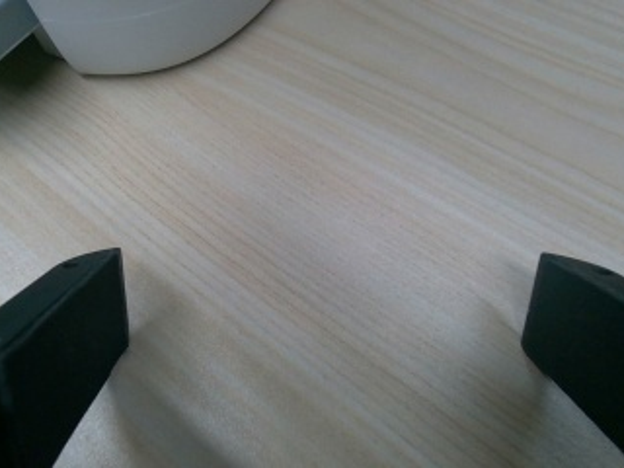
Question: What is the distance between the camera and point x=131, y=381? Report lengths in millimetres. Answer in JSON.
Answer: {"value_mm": 93}

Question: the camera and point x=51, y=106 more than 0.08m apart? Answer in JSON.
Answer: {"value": true}

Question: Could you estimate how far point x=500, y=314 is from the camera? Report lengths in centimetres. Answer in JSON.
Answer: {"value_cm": 10.6}

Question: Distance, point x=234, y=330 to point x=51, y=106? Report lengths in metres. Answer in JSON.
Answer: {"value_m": 0.093}

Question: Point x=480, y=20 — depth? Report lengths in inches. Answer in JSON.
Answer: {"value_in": 6.1}

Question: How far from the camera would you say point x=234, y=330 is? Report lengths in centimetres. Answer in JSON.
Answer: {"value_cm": 9.9}

